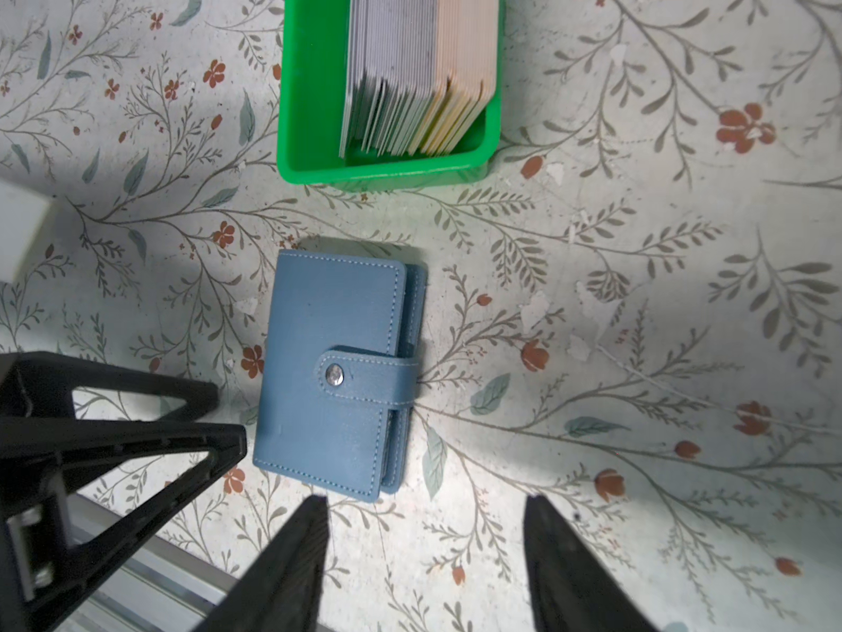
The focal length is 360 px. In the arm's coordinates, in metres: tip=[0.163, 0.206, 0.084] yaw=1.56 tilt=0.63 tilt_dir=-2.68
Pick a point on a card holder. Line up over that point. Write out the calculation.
Card holder: at (347, 304)
Going straight down, the gripper lands at: (474, 441)
Gap right in the image ~ -0.056 m
Gap up in the image ~ 0.059 m
Image right, in the arm's axes = (cos(yaw), sin(yaw)) = (cos(1.56), sin(1.56)) = (0.011, 1.000)
Image up, in the arm's axes = (-sin(yaw), cos(yaw)) = (-1.000, 0.011)
Move = gap right * image right + gap up * image up = -0.056 * (0.011, 1.000) + 0.059 * (-1.000, 0.011) = (-0.060, -0.055) m
Goal = tip + move = (0.163, 0.206) + (-0.060, -0.055) = (0.103, 0.151) m
Length of the move = sqrt((-0.060)**2 + (-0.055)**2) = 0.081 m
Lined up already (within 0.02 m)? 0.081 >= 0.02, so no
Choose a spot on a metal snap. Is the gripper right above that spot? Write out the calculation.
Metal snap: at (333, 375)
Going straight down, the gripper lands at: (474, 441)
Gap right in the image ~ -0.061 m
Gap up in the image ~ 0.028 m
Image right, in the arm's axes = (cos(yaw), sin(yaw)) = (cos(1.56), sin(1.56)) = (0.011, 1.000)
Image up, in the arm's axes = (-sin(yaw), cos(yaw)) = (-1.000, 0.011)
Move = gap right * image right + gap up * image up = -0.061 * (0.011, 1.000) + 0.028 * (-1.000, 0.011) = (-0.029, -0.061) m
Goal = tip + move = (0.163, 0.206) + (-0.029, -0.061) = (0.134, 0.145) m
Length of the move = sqrt((-0.029)**2 + (-0.061)**2) = 0.068 m
Lined up (within 0.02 m)? 0.068 >= 0.02, so no
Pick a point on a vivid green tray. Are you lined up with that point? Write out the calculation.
Vivid green tray: at (315, 30)
Going straight down, the gripper lands at: (474, 441)
Gap right in the image ~ -0.064 m
Gap up in the image ~ 0.177 m
Image right, in the arm's axes = (cos(yaw), sin(yaw)) = (cos(1.56), sin(1.56)) = (0.011, 1.000)
Image up, in the arm's axes = (-sin(yaw), cos(yaw)) = (-1.000, 0.011)
Move = gap right * image right + gap up * image up = -0.064 * (0.011, 1.000) + 0.177 * (-1.000, 0.011) = (-0.178, -0.062) m
Goal = tip + move = (0.163, 0.206) + (-0.178, -0.062) = (-0.015, 0.144) m
Length of the move = sqrt((-0.178)**2 + (-0.062)**2) = 0.188 m
Lined up (within 0.02 m)? 0.188 >= 0.02, so no
